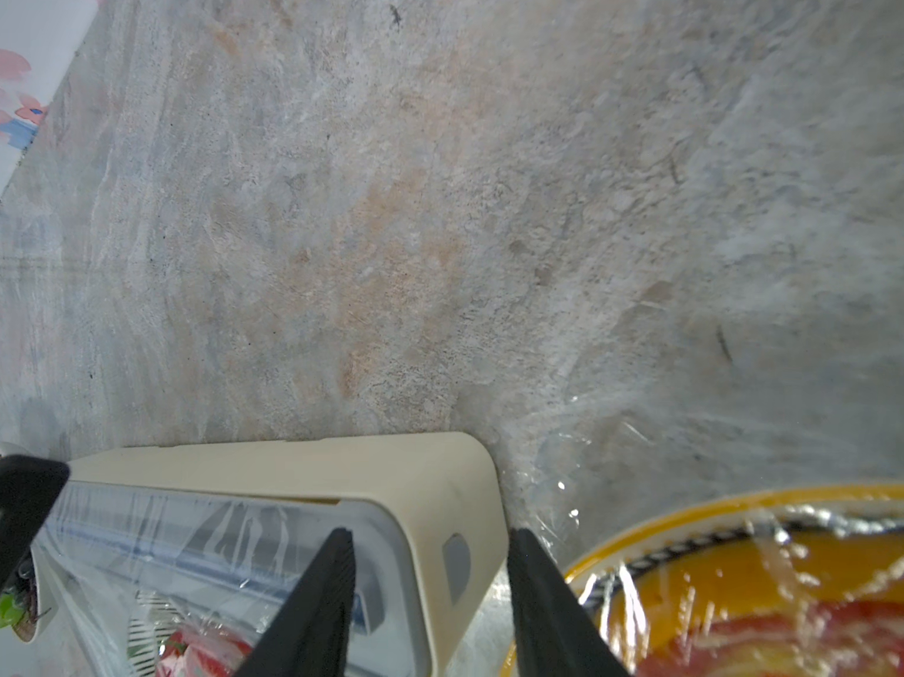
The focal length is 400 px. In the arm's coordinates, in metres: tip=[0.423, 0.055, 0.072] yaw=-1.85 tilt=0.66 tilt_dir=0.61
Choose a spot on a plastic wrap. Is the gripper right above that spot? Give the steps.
Plastic wrap: at (825, 582)
Spot straight below the gripper: (527, 460)
Error right in the picture ≈ 0.077 m
Error up in the picture ≈ -0.002 m
Picture right, in the arm's axes = (cos(yaw), sin(yaw)) = (cos(-1.85), sin(-1.85)) = (-0.276, -0.961)
Picture up, in the arm's axes = (-sin(yaw), cos(yaw)) = (0.961, -0.276)
Move = error right * picture right + error up * picture up = 0.077 * (-0.276, -0.961) + (-0.002) * (0.961, -0.276) = (-0.023, -0.073) m
Goal = tip + move = (0.423, 0.055) + (-0.023, -0.073) = (0.400, -0.018) m
Distance to move = sqrt((-0.023)^2 + (-0.073)^2) = 0.077 m
Lined up (within 0.02 m)? 0.077 >= 0.02, so no
